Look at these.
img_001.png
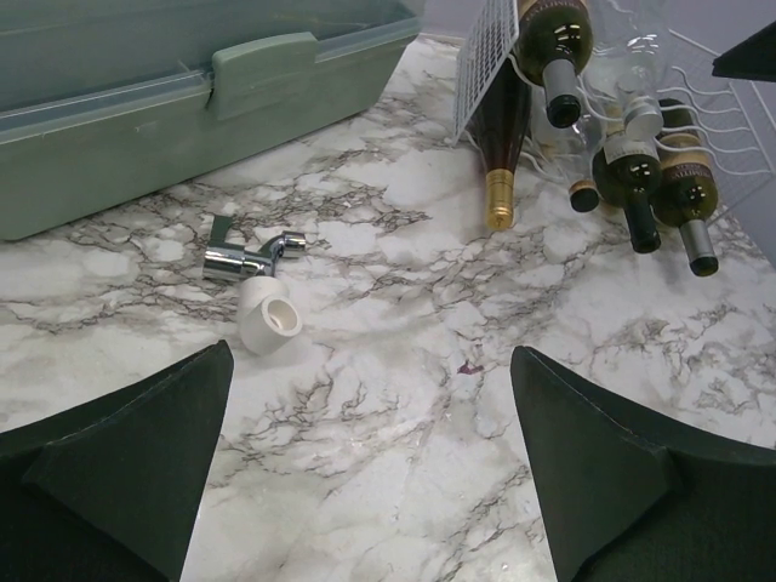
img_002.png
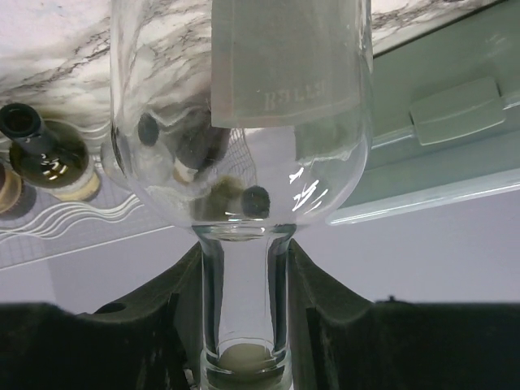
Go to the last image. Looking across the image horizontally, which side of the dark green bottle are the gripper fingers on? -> right
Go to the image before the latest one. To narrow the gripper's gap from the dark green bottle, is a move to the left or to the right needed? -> right
